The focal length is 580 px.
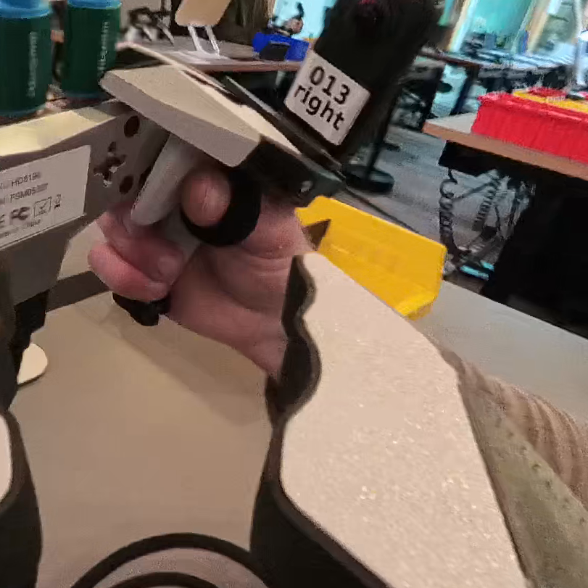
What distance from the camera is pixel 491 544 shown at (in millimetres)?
73

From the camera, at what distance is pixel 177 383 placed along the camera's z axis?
509mm

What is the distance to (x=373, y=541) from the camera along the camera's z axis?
7.0 cm

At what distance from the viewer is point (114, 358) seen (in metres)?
0.512

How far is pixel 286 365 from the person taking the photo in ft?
0.343

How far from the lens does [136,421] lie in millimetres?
450

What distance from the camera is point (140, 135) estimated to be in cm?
19.4
